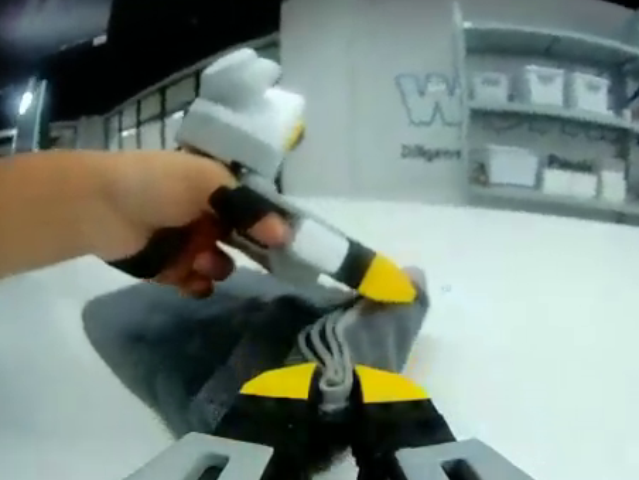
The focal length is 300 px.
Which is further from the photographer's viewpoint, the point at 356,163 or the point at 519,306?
the point at 356,163

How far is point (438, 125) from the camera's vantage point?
7.369ft

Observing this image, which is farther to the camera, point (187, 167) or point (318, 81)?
point (318, 81)

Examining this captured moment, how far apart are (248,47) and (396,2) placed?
207.1 centimetres

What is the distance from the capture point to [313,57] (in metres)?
2.42

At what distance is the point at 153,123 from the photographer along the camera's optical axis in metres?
4.62

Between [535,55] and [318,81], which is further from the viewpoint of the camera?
[318,81]

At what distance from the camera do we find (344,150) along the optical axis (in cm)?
260.6

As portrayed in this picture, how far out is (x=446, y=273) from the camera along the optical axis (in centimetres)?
37.1

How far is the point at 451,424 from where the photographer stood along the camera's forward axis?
148 mm

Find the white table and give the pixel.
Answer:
[591,330]

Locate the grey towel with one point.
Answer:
(280, 344)

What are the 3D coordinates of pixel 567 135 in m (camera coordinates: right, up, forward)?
(2.017, 0.837, 1.709)

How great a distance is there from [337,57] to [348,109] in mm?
519

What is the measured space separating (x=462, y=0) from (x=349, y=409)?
2998 mm

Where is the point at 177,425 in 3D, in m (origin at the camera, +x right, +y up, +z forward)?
(-0.085, -0.111, 0.139)

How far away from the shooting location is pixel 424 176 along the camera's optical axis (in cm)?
242.2

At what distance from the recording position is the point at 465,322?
0.845 feet
